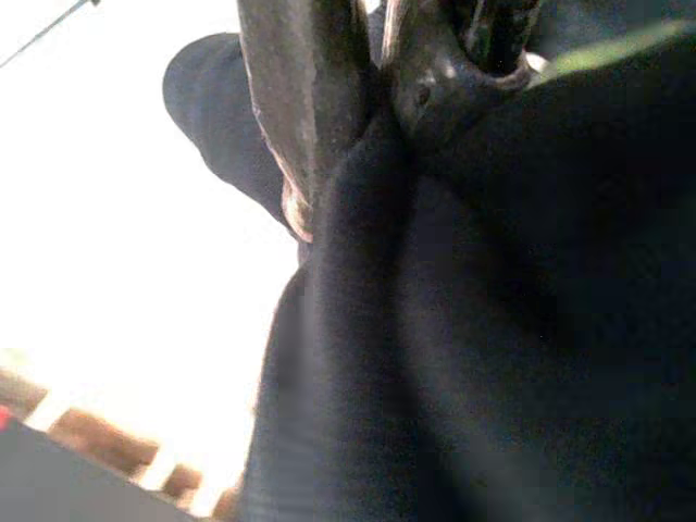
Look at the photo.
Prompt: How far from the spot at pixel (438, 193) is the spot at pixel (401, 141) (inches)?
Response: Roughly 0.4 in.

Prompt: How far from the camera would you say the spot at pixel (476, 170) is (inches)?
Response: Roughly 2.5 in.

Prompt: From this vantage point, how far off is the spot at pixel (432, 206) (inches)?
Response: Roughly 2.4 in.

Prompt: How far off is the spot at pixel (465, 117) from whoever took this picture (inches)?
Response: Roughly 2.4 in.

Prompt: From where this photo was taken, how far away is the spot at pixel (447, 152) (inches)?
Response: Roughly 2.6 in.

